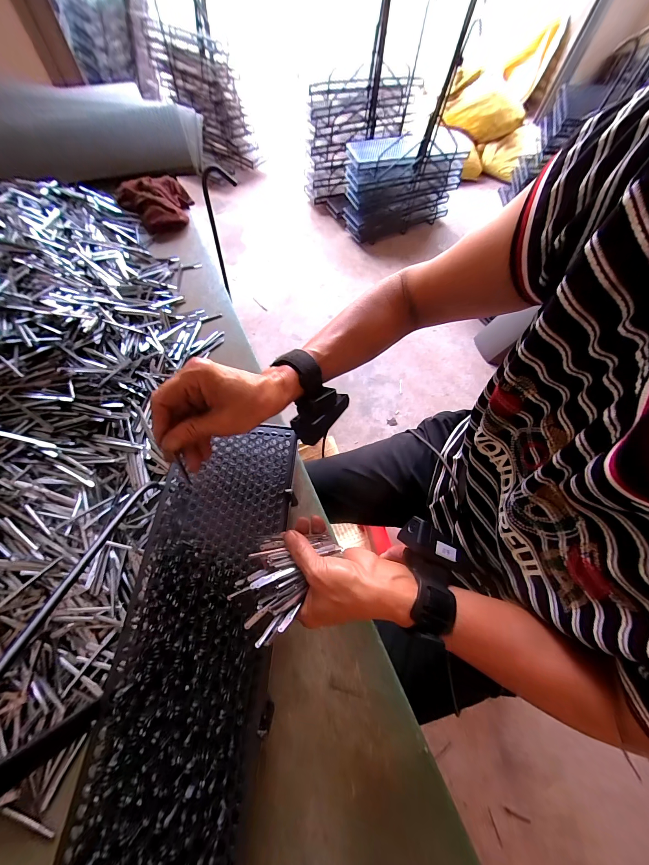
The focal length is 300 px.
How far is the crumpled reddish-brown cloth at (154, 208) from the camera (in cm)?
63.8
